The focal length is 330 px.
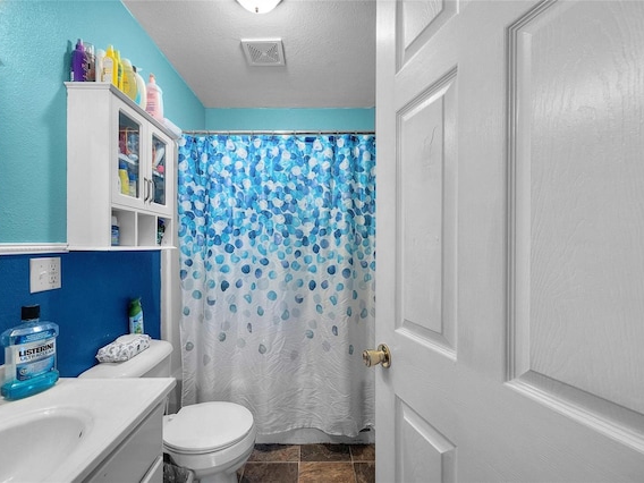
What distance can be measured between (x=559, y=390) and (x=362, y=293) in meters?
1.61

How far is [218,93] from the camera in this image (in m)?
2.57

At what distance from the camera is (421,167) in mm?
744

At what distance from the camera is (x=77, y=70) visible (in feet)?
3.85

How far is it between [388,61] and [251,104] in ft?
7.13

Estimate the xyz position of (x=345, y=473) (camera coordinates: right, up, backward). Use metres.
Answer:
(0.13, -1.32, -1.86)

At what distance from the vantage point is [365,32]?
6.17 ft

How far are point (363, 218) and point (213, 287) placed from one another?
1023mm

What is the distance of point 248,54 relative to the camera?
2048 mm

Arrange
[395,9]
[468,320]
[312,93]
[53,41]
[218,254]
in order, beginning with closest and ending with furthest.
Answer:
[468,320], [395,9], [53,41], [218,254], [312,93]

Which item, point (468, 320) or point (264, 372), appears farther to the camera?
point (264, 372)

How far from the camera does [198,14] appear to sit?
1689 millimetres

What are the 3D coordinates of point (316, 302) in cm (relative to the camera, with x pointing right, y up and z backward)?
(-3, -38, -204)

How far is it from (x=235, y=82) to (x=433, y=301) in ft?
7.61

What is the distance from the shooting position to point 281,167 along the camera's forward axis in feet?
6.55

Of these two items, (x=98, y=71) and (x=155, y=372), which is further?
(x=155, y=372)

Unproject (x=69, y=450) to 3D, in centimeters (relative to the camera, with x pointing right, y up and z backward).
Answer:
(-62, -51, -78)

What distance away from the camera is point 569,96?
0.44m

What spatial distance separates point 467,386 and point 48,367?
1190mm

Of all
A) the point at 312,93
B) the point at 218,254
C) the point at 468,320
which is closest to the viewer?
the point at 468,320

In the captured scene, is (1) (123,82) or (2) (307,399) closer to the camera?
(1) (123,82)

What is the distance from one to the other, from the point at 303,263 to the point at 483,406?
1.52 m

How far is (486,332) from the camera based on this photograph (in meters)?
0.57
